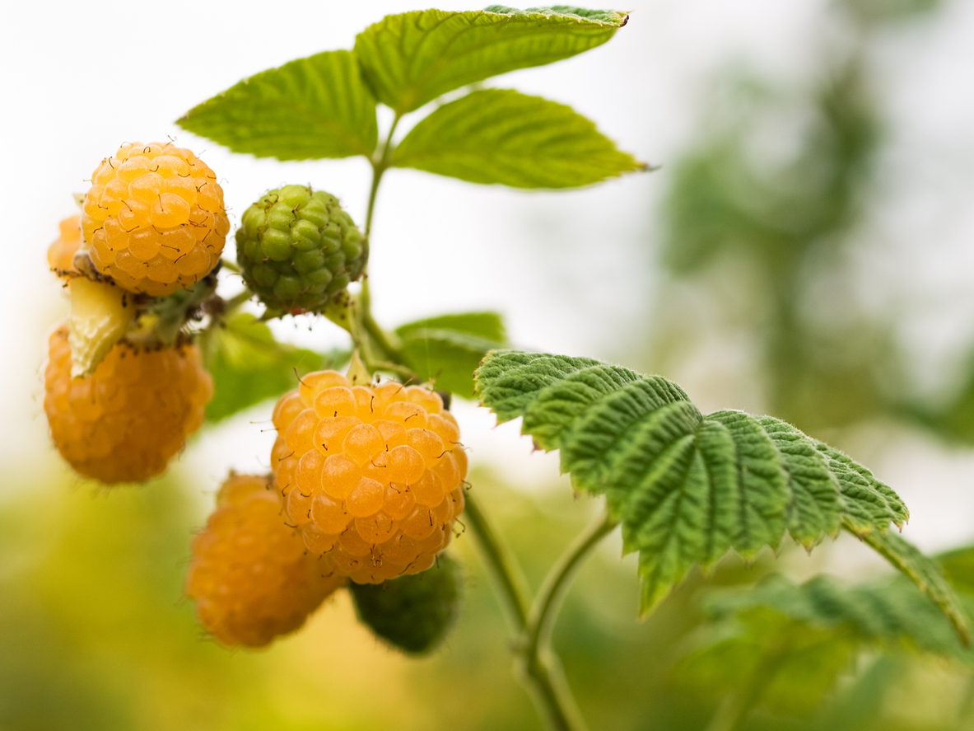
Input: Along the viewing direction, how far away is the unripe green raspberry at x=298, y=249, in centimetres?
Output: 12.2
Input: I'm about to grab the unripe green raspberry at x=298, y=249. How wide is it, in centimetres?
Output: 1.4
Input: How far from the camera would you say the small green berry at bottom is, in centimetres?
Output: 14.6
